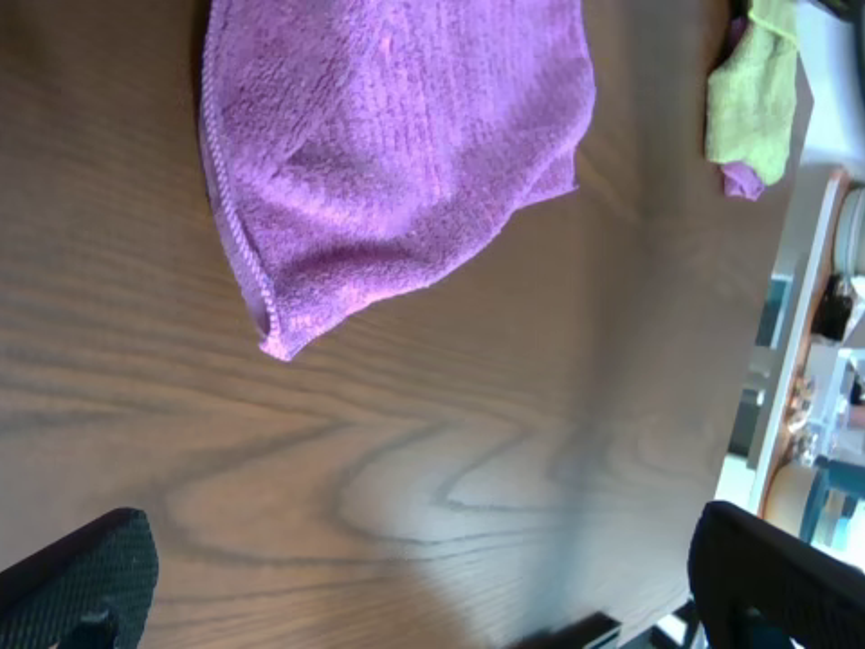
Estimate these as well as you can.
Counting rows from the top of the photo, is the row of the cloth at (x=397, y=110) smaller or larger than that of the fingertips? Smaller
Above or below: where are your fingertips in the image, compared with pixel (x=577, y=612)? Above
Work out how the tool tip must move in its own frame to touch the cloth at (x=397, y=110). Left by 7 mm, up by 41 mm and forward by 226 mm
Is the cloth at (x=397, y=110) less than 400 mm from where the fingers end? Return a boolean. True
